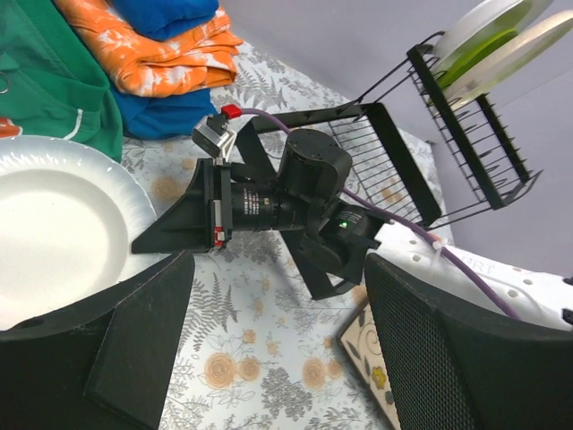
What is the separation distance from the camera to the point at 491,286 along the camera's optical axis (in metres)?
0.312

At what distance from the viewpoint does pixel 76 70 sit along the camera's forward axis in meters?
0.370

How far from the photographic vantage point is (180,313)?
13.5 centimetres

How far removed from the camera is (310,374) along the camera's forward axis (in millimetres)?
491

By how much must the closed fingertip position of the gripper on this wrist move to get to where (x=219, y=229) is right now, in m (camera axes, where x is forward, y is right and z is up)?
(0.212, -0.060, 0.006)

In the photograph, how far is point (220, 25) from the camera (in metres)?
0.567

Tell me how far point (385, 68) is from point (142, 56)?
55.9cm

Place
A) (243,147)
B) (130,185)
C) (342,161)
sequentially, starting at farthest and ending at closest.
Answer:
(243,147) > (130,185) > (342,161)

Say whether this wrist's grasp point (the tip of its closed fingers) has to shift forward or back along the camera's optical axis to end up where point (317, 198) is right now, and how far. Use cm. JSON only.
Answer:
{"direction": "forward", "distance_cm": 22.5}

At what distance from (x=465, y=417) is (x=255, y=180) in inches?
13.85

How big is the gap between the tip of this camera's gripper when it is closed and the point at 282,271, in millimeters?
384

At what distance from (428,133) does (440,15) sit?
378mm

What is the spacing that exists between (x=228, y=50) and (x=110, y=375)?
0.595 meters

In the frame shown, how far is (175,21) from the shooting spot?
1.559 feet

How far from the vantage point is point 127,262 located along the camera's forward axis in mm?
375

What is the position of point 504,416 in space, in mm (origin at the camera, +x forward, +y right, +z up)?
(61, 39, -35)

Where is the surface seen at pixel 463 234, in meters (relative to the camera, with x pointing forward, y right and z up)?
(0.907, 0.478, -0.042)

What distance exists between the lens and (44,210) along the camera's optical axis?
36.8cm

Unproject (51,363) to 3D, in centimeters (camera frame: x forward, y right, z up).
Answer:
(6.0, -4.0, -2.5)

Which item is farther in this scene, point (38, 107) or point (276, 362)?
point (276, 362)

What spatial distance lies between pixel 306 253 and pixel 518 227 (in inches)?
26.15

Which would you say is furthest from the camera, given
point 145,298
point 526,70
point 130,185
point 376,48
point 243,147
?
point 526,70

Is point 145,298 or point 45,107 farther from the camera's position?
point 45,107

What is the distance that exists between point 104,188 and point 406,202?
643 mm

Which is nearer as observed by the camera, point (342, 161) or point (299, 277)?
point (342, 161)

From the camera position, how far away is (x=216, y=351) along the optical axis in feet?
1.396

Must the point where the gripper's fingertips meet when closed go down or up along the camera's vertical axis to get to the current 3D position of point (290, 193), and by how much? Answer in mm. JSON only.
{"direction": "up", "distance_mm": 45}
